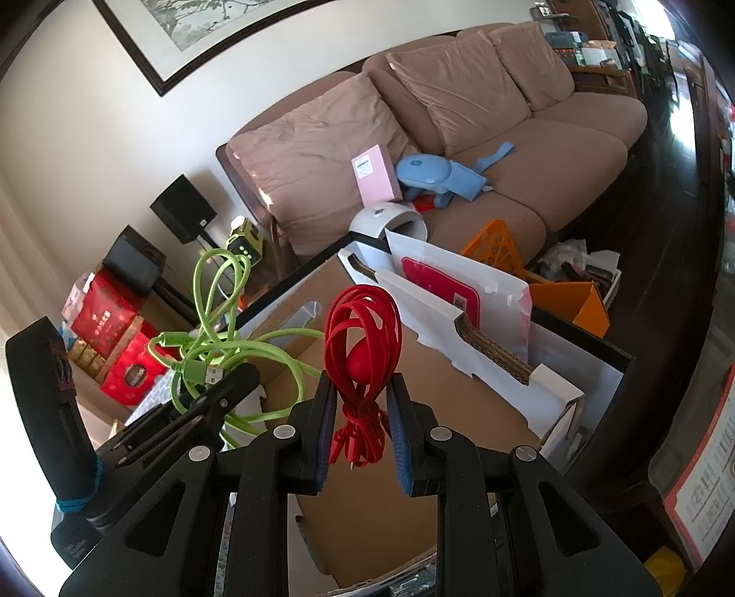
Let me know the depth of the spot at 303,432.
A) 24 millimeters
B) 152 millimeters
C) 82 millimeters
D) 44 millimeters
C) 82 millimeters
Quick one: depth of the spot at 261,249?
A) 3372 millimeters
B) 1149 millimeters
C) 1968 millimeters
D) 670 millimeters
D) 670 millimeters
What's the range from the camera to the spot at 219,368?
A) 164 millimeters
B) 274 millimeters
A) 164 millimeters
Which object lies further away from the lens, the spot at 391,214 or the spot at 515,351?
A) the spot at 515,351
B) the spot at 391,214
B) the spot at 391,214
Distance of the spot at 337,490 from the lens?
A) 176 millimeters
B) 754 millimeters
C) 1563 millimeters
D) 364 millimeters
A) 176 millimeters
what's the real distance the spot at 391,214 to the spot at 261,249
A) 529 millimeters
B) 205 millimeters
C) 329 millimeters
C) 329 millimeters
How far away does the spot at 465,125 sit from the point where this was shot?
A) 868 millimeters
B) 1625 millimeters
A) 868 millimeters
